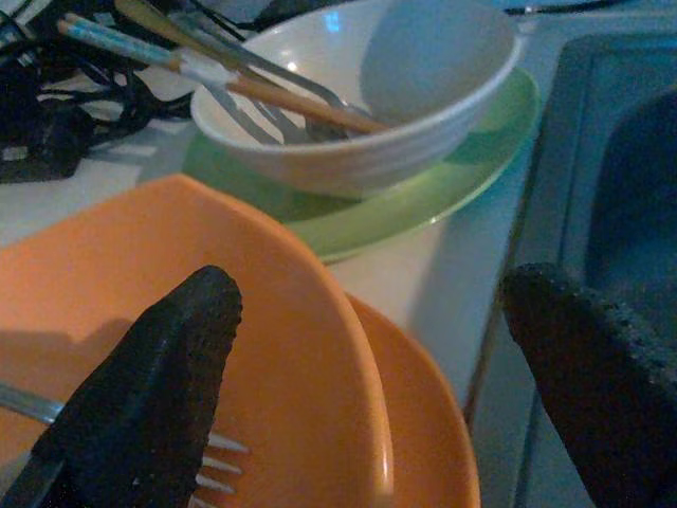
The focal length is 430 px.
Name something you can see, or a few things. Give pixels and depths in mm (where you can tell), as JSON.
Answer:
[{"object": "fork", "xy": [211, 463]}, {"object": "green plate", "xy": [444, 192], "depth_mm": 218}, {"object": "white bowl", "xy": [422, 85], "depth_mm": 242}]

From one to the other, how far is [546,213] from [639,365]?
163mm

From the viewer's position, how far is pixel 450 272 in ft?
0.65

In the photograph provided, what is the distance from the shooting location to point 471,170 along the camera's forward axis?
0.734 feet

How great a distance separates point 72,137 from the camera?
33.8 cm

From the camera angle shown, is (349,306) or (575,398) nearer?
(575,398)

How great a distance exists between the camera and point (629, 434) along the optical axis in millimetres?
64

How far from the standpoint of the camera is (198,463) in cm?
7.7

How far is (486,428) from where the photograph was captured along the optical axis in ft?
0.48

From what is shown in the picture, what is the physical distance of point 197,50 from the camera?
0.23m

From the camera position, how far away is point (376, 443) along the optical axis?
0.09 m

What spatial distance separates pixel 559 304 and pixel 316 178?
0.12 m

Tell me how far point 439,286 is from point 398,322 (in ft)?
0.09

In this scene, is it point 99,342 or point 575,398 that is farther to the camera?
point 99,342

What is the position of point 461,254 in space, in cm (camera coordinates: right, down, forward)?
(5.7, 0.0, 20.3)

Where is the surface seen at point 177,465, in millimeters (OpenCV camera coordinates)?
(-27, 34, 69)

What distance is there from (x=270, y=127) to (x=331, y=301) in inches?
5.78

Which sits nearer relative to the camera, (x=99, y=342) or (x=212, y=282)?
(x=212, y=282)
